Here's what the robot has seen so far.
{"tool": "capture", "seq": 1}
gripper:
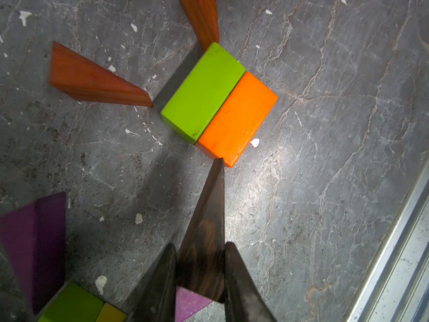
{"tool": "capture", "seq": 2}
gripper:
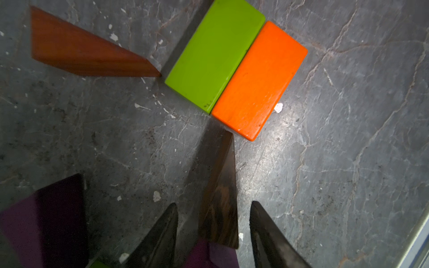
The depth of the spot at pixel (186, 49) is 3.1 in.
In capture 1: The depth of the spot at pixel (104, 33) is 5.2 in.
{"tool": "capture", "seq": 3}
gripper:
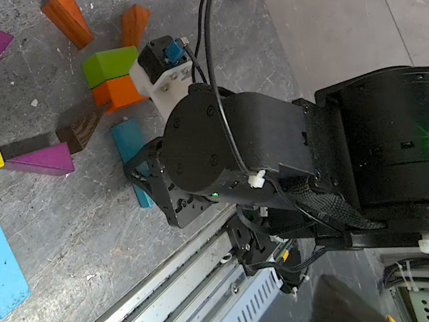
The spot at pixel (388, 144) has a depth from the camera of 8.6 in.
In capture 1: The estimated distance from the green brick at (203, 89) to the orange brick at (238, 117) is 1.1 in.
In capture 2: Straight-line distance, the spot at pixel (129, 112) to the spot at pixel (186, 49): 2.4 in.
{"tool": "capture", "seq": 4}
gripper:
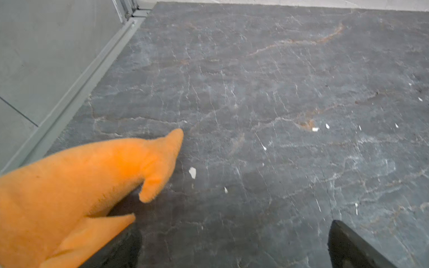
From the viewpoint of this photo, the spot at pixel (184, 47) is 11.2 in away.
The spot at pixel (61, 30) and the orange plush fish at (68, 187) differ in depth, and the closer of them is the orange plush fish at (68, 187).
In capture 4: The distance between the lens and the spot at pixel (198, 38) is 11.7 in.
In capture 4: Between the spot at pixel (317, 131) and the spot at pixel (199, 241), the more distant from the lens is the spot at pixel (317, 131).
